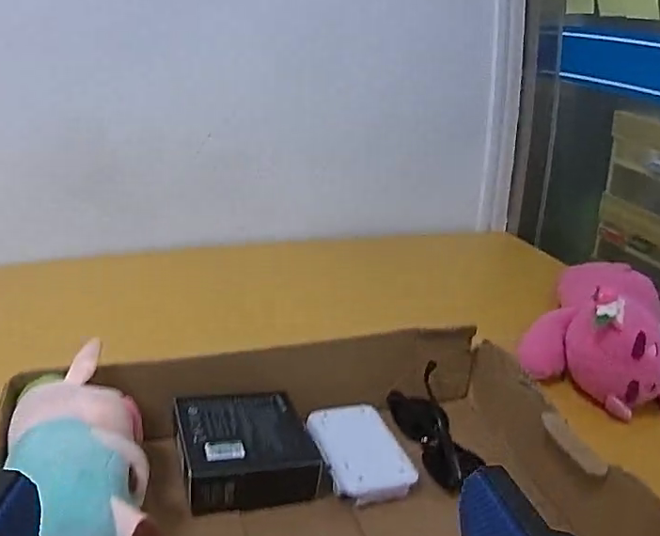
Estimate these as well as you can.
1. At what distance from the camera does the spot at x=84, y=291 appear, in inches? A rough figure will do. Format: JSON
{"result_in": 31}
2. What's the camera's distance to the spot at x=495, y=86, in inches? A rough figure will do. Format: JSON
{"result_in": 43}
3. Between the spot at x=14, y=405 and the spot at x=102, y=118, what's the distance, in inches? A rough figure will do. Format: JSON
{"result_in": 23}
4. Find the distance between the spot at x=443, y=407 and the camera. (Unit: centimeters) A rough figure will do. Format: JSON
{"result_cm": 57}
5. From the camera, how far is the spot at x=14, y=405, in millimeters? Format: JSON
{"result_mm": 402}
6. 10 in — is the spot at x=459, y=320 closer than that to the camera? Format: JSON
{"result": false}
